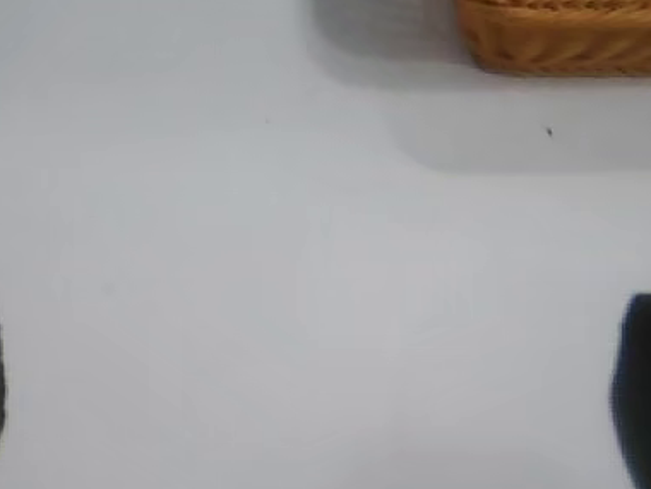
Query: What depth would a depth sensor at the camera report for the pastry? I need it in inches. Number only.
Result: Not in frame
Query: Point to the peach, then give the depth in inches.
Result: Not found
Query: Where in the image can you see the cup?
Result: No cup in view
